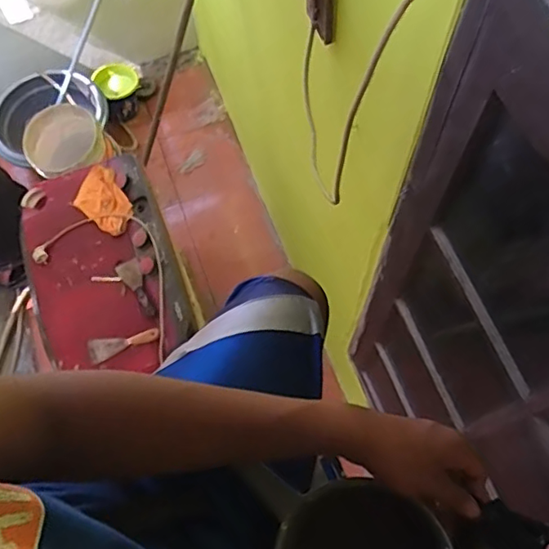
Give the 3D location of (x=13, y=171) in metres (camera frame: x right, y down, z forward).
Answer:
(-1.238, -0.486, 2.659)

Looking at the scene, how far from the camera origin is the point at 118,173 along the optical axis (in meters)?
1.745

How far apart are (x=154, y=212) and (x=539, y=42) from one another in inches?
51.95

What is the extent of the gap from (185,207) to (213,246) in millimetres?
247

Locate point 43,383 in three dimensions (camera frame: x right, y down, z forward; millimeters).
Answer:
(-171, 81, 416)

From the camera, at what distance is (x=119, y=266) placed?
163.2cm

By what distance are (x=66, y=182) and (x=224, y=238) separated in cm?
107.5

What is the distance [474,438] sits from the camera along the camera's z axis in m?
1.038

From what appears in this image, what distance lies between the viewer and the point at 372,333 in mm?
1567

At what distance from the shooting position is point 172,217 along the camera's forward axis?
9.181 feet

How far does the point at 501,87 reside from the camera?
2.026ft

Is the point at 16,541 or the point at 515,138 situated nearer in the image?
the point at 16,541

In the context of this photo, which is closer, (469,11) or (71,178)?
(469,11)

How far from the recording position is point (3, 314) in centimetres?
249.4

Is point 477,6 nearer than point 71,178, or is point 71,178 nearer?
point 477,6

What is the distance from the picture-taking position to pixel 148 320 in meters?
1.585

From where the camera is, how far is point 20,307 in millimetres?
2408

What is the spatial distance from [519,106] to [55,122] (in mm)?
2080

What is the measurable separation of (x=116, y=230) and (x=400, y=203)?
980 millimetres

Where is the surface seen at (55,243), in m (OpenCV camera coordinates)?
(-0.655, -0.094, 1.681)

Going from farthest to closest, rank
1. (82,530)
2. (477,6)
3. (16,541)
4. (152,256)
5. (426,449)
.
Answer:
1. (152,256)
2. (477,6)
3. (426,449)
4. (82,530)
5. (16,541)

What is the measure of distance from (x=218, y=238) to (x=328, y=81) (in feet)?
5.569

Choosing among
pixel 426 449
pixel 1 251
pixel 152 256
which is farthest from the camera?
pixel 1 251
